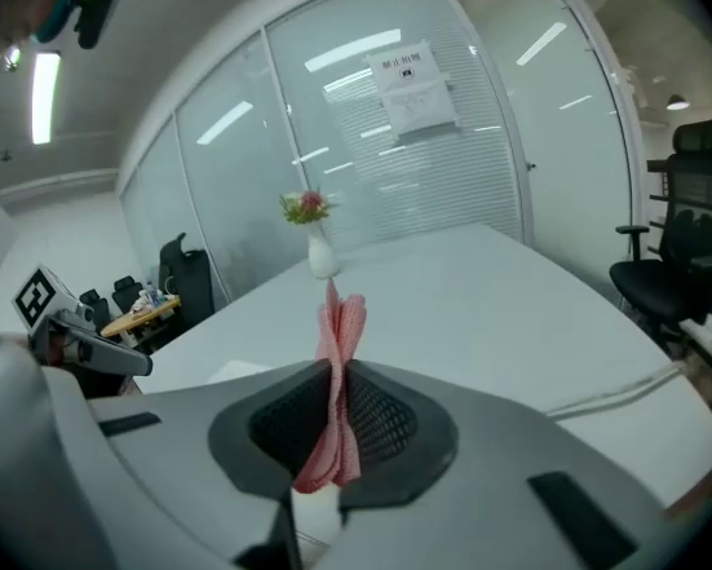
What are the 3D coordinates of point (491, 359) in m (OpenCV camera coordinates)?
(0.164, 0.092, 0.208)

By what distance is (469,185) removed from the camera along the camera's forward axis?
84.5cm

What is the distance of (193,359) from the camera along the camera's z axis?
0.357 m

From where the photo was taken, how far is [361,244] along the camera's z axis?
1100 mm

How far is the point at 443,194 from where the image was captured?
89.5 centimetres

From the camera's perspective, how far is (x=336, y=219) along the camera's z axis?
1.086 m

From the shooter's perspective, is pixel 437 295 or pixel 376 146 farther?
pixel 376 146

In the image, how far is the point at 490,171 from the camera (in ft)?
2.592

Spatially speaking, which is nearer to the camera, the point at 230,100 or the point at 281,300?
the point at 281,300

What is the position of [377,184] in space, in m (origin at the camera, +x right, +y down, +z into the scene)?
(0.123, -0.534, 0.958)

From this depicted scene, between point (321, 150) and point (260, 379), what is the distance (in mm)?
1198

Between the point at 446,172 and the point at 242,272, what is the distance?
1.644 meters

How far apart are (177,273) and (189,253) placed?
17.9cm

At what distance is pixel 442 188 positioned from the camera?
0.885 metres

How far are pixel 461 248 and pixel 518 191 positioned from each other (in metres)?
0.633

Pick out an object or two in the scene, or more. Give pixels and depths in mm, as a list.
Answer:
- cloth [336,380]: 102 mm

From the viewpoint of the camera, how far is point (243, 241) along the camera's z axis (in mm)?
1382

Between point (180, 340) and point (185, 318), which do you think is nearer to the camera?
point (180, 340)
